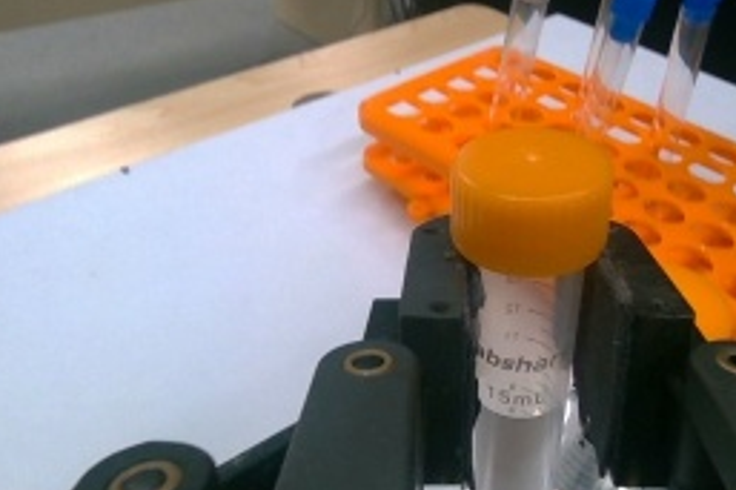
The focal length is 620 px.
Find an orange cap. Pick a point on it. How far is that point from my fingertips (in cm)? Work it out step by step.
Where the fingertips would meet: at (509, 269), depth ~ 11.2 cm
Orange cap: at (528, 173), depth ~ 8.6 cm
Ahead = object depth - fingertip depth = 8.6 - 11.2 = -2.6 cm
Right of the fingertips ~ 0.0 cm
Down from the fingertips ~ -1.4 cm
Total distance = sqrt(ahead**2 + right**2 + down**2) = sqrt((-2.6)**2 + 0.0**2 + (-1.4)**2) = 3.0 cm
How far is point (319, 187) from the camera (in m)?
0.34
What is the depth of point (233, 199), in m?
0.33
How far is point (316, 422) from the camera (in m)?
0.06
